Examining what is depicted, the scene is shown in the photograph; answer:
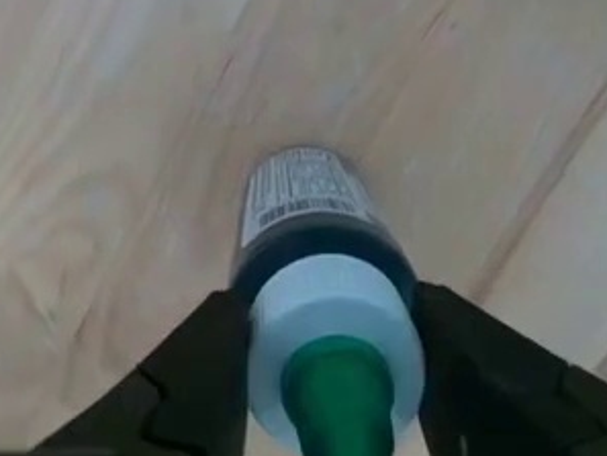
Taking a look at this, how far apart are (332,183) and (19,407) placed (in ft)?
0.432

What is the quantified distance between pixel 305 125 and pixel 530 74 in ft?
0.206

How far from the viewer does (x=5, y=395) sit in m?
0.206

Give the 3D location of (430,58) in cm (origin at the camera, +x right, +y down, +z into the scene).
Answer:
(3.4, -4.6, 18.0)

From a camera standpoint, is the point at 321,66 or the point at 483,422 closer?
the point at 483,422

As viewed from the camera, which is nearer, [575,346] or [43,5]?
[43,5]

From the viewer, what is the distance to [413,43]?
17.9 cm

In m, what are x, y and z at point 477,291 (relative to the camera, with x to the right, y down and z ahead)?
(0.051, 0.019, 0.202)

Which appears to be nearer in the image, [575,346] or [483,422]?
[483,422]

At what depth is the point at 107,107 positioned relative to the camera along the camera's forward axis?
0.182 metres

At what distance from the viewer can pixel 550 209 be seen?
19.5 cm

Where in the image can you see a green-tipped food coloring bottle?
(305, 203)

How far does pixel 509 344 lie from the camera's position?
0.274 feet

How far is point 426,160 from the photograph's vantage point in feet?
0.621

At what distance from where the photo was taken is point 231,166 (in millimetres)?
188

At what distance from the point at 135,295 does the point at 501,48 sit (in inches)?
4.98

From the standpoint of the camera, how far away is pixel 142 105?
0.597 feet
